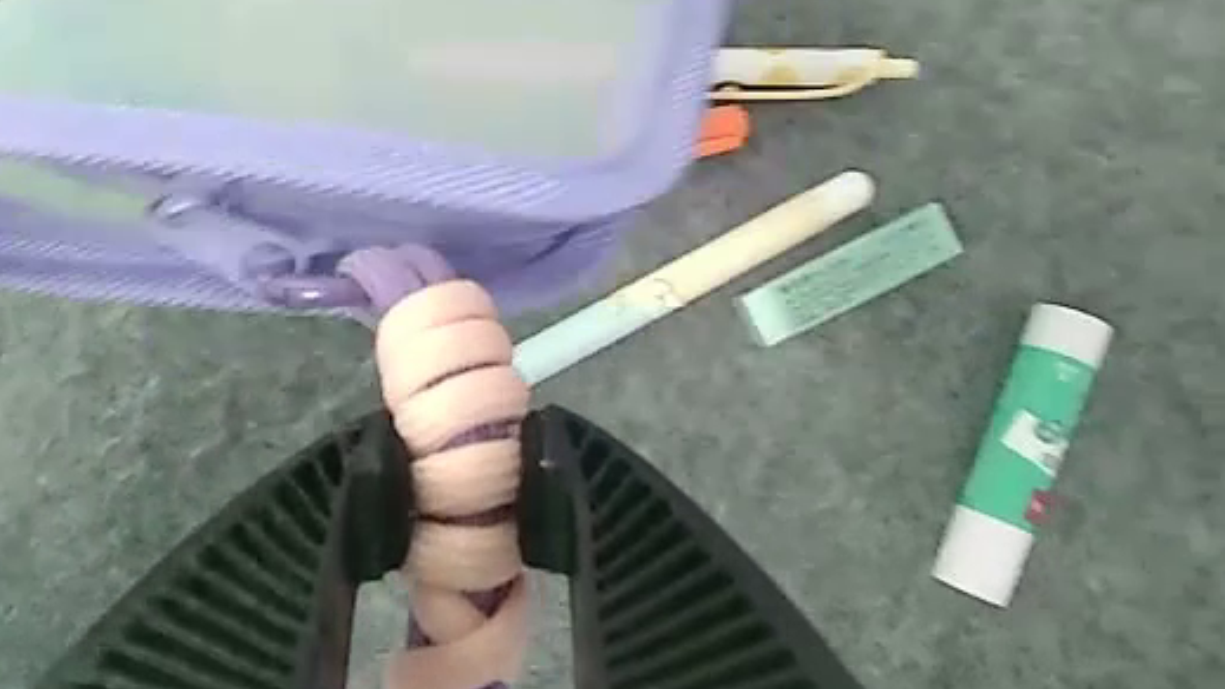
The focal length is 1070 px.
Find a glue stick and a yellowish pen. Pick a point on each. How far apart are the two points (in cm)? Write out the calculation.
Glue stick: at (1018, 447), depth ≈ 29.0 cm
Yellowish pen: at (806, 67), depth ≈ 30.8 cm
Offset in the image plane ≈ 11.8 cm
Depth offset = 30.8 − 29.0 = 1.8 cm
Distance = √(offset in the image plane² + depth offset²) = √(11.8² + 1.8²) = 11.9 cm
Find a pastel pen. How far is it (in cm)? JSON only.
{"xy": [711, 270], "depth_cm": 30.7}
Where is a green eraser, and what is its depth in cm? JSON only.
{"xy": [848, 274], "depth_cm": 30.6}
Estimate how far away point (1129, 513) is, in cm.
29.8
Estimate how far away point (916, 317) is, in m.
0.31
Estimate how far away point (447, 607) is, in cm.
12.7
